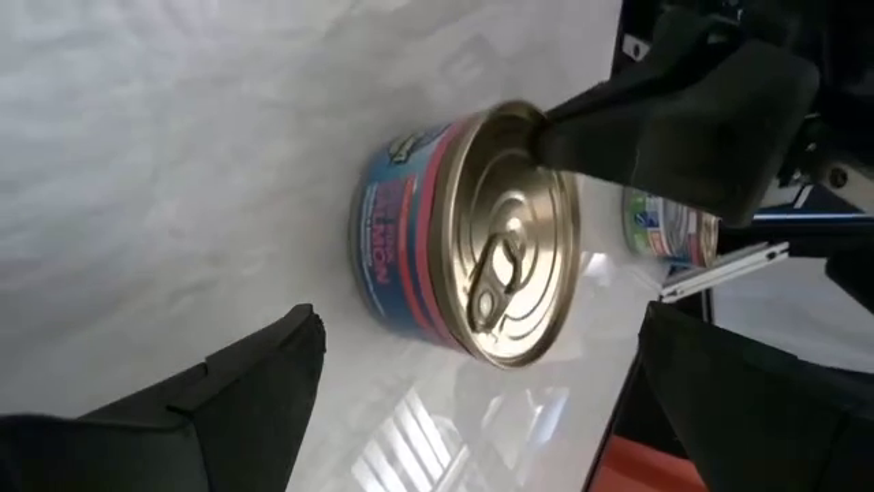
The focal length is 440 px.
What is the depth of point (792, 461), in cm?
6.4
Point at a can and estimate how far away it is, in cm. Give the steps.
Position in the image: (466, 220)
Opposite edges: (461, 121), (468, 351)
Size in the image = sqrt((468 - 461)^2 + (351 - 121)^2) = 230 px
True size: about 6.6 cm
Depth = focal length * true size / size in the image = 440 * 6.6 / 230 = 12.6 cm
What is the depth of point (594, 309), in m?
0.321
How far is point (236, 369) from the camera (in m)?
0.071
